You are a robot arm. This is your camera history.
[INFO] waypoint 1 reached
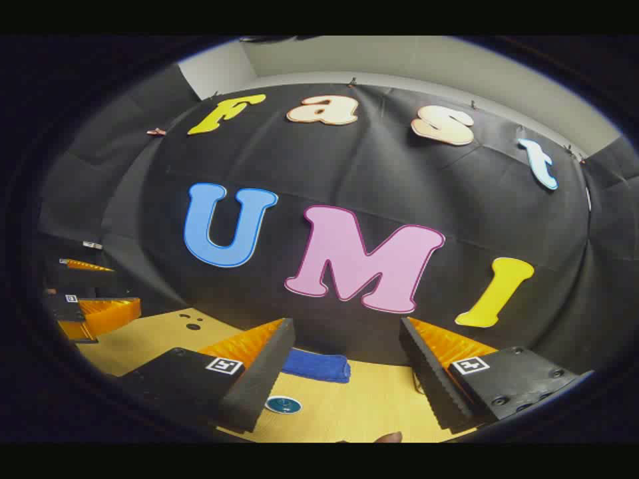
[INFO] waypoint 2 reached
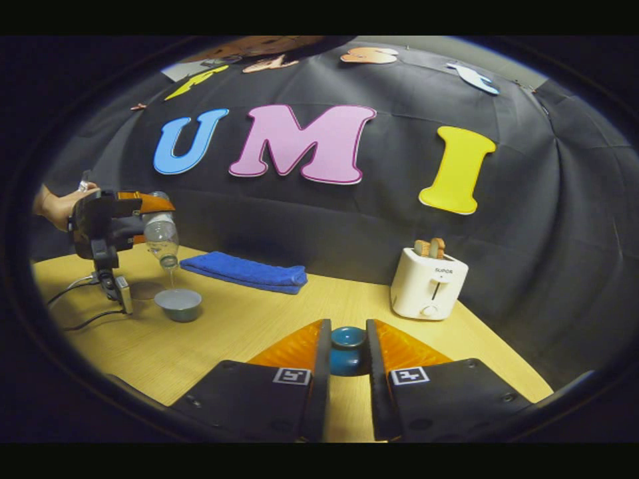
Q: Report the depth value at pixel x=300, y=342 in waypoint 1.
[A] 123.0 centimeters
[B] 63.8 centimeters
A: [B] 63.8 centimeters
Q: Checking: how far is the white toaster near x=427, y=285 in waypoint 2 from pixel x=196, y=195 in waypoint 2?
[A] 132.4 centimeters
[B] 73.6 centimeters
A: [B] 73.6 centimeters
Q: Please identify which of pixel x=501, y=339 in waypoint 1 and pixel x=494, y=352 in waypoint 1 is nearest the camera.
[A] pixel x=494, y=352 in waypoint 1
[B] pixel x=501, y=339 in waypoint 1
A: [A] pixel x=494, y=352 in waypoint 1
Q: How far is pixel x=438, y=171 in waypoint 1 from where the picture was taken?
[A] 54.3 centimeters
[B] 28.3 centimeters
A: [A] 54.3 centimeters
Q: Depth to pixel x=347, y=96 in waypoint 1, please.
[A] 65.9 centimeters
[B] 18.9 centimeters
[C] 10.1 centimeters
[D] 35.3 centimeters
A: [A] 65.9 centimeters
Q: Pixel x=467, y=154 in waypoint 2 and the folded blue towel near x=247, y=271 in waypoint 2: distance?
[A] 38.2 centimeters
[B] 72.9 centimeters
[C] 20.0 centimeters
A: [B] 72.9 centimeters
